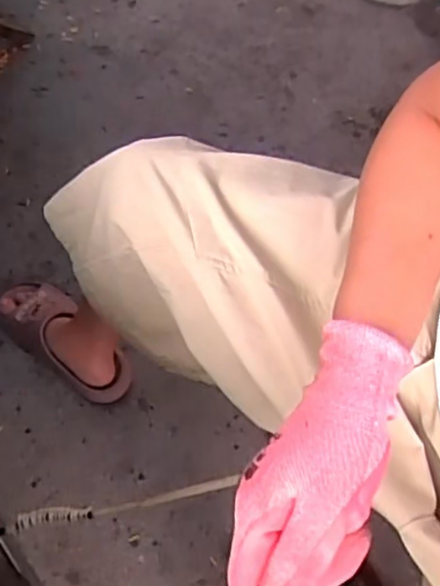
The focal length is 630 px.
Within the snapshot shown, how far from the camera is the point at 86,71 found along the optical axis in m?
1.17

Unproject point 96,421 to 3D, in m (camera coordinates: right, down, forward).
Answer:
(-0.183, 0.185, 0.922)

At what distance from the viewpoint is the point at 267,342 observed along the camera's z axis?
20.49 inches

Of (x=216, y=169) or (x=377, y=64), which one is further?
(x=377, y=64)

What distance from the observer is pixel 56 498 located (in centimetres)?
87.7

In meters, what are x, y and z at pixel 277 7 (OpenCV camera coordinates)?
(0.118, -0.595, 1.277)

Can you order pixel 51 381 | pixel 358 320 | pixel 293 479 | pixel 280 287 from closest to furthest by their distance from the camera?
pixel 293 479
pixel 358 320
pixel 280 287
pixel 51 381

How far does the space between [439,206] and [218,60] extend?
94.8cm

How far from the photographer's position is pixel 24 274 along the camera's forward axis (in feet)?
3.25

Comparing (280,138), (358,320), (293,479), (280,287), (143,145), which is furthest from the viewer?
(280,138)

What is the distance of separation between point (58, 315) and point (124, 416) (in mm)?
178

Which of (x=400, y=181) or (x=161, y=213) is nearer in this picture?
(x=400, y=181)

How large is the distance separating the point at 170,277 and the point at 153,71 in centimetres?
75.6

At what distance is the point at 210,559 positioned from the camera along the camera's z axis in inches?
33.82

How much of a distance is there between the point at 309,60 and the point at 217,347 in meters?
0.87

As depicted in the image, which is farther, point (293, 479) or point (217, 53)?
point (217, 53)

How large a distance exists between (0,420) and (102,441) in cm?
15.1

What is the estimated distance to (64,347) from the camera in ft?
2.90

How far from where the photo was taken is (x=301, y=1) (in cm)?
130.0

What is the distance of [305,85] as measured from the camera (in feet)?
3.96

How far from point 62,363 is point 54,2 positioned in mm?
785

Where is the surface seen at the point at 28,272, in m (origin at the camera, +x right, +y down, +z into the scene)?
(-0.309, -0.034, 0.995)

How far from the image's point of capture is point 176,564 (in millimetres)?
853
